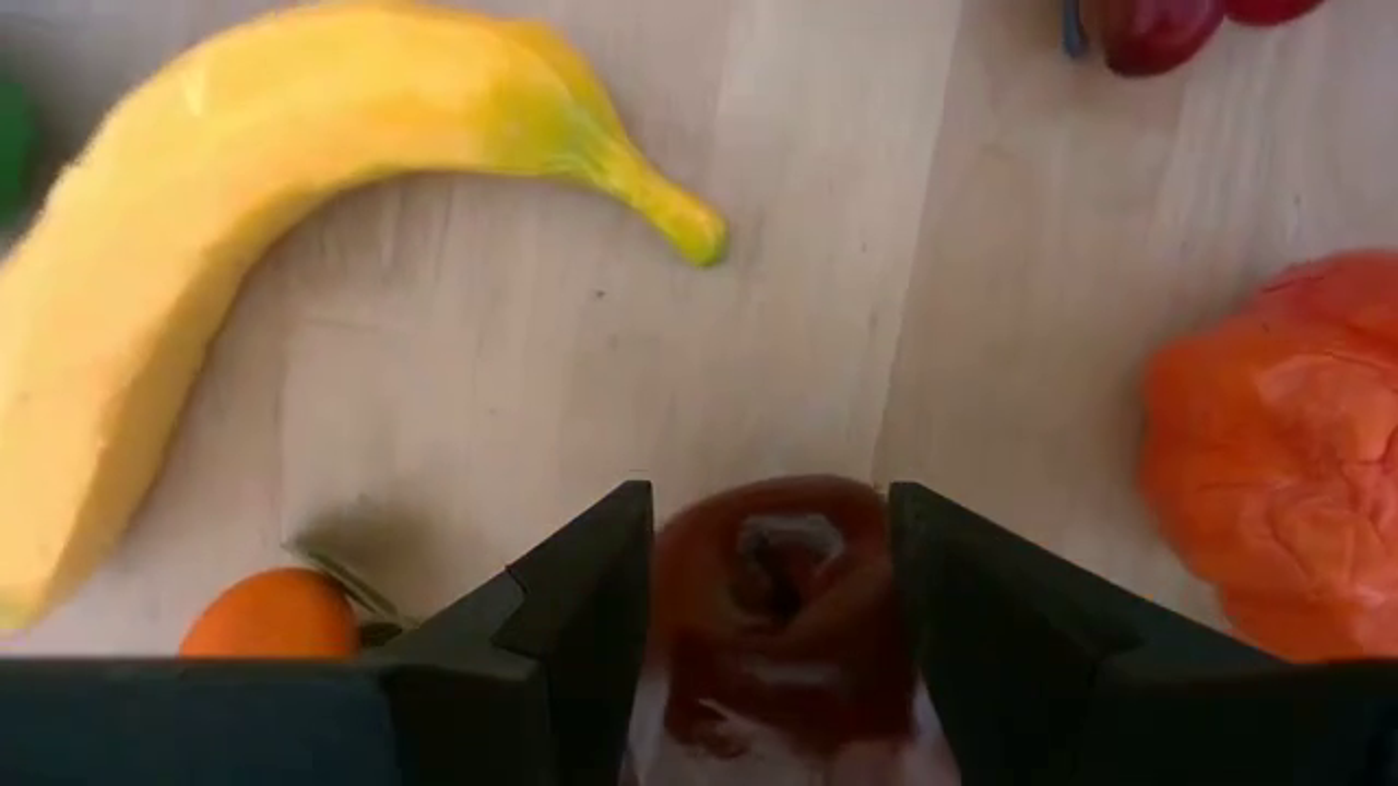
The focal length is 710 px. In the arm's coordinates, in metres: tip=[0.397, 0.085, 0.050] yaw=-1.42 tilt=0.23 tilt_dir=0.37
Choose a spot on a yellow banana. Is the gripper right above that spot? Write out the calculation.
Yellow banana: pixel (261, 219)
Going straight down, the gripper lands at: (766, 499)
Error right in the image ≈ -0.093 m
Error up in the image ≈ 0.051 m
Image right, in the arm's axes = (cos(yaw), sin(yaw)) = (cos(-1.42), sin(-1.42)) = (0.150, -0.989)
Image up, in the arm's axes = (-sin(yaw), cos(yaw)) = (0.989, 0.150)
Move = error right × image right + error up × image up = -0.093 × (0.150, -0.989) + 0.051 × (0.989, 0.150) = (0.036, 0.100) m
Target = tip + move = (0.397, 0.085) + (0.036, 0.100) = (0.433, 0.185) m
Distance to move = √(0.036² + 0.100²) = 0.106 m
Lined up (within 0.02 m)? 0.106 ≥ 0.02, so no
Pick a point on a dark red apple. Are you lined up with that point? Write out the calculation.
Dark red apple: pixel (769, 590)
Going straight down, the gripper lands at: (766, 499)
Error right in the image ≈ 0.000 m
Error up in the image ≈ -0.010 m
Image right, in the arm's axes = (cos(yaw), sin(yaw)) = (cos(-1.42), sin(-1.42)) = (0.150, -0.989)
Image up, in the arm's axes = (-sin(yaw), cos(yaw)) = (0.989, 0.150)
Move = error right × image right + error up × image up = 0.000 × (0.150, -0.989) + (-0.010) × (0.989, 0.150) = (-0.010, -0.002) m
Target = tip + move = (0.397, 0.085) + (-0.010, -0.002) = (0.387, 0.083) m
Distance to move = √((-0.010)² + (-0.002)²) = 0.010 m
Lined up (within 0.02 m)? 0.010 < 0.02, so yes
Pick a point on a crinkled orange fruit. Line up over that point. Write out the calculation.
Crinkled orange fruit: pixel (1289, 457)
Going straight down, the gripper lands at: (766, 499)
Error right in the image ≈ 0.081 m
Error up in the image ≈ 0.010 m
Image right, in the arm's axes = (cos(yaw), sin(yaw)) = (cos(-1.42), sin(-1.42)) = (0.150, -0.989)
Image up, in the arm's axes = (-sin(yaw), cos(yaw)) = (0.989, 0.150)
Move = error right × image right + error up × image up = 0.081 × (0.150, -0.989) + 0.010 × (0.989, 0.150) = (0.022, -0.079) m
Target = tip + move = (0.397, 0.085) + (0.022, -0.079) = (0.419, 0.006) m
Distance to move = √(0.022² + (-0.079)²) = 0.082 m
Lined up before the move (within 0.02 m)? 0.082 ≥ 0.02, so no
